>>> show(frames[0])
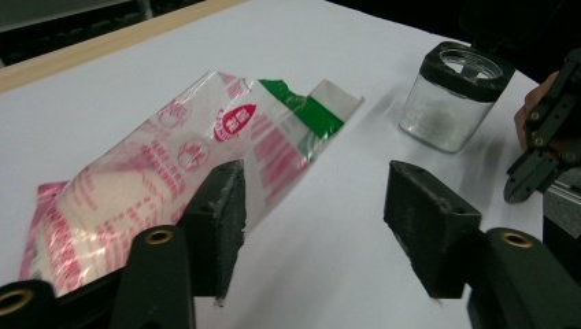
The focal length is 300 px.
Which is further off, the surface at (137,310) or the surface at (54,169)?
The surface at (54,169).
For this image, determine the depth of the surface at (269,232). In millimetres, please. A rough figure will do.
Approx. 229 millimetres.
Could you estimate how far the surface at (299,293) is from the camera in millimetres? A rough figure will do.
Approx. 201 millimetres.
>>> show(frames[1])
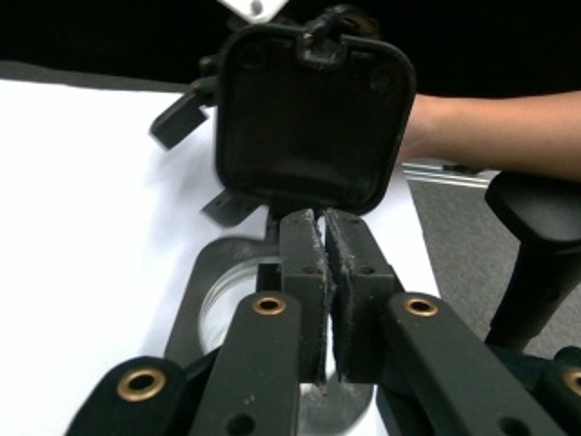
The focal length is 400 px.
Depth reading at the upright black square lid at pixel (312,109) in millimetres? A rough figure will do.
Approx. 155 millimetres.
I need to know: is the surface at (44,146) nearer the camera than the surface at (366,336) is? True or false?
False.
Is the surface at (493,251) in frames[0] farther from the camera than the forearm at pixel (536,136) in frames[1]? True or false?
False.
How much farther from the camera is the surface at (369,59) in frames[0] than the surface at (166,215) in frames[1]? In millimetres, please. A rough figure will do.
154 millimetres.
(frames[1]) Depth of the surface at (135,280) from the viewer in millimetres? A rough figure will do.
Approx. 248 millimetres.
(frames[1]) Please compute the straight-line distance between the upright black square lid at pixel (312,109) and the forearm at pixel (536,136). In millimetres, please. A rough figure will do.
Approx. 240 millimetres.
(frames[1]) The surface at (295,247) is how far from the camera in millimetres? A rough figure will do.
Approx. 93 millimetres.
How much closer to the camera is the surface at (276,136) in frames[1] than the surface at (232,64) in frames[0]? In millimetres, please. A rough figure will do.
230 millimetres.
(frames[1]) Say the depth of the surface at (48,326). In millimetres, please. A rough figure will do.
Approx. 222 millimetres.
